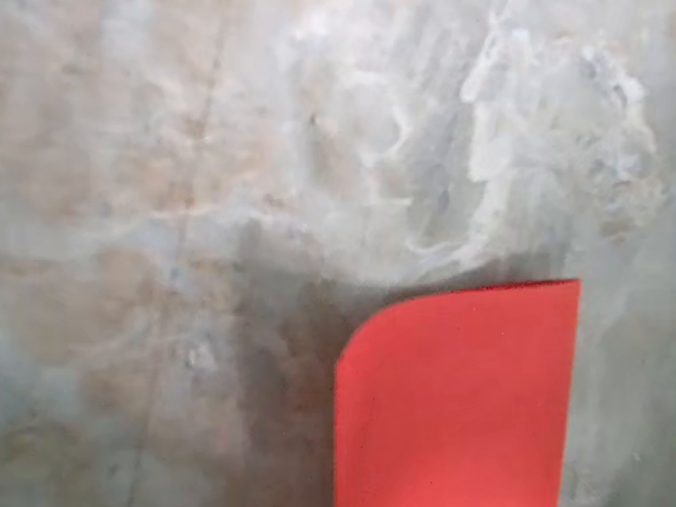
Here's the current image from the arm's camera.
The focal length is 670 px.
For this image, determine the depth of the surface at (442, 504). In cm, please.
10.2
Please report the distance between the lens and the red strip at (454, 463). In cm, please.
10.2
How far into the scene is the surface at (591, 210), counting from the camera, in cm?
11.6
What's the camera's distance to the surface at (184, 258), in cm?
7.9
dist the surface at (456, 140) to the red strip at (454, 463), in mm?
46
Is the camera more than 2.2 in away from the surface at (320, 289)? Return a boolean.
true
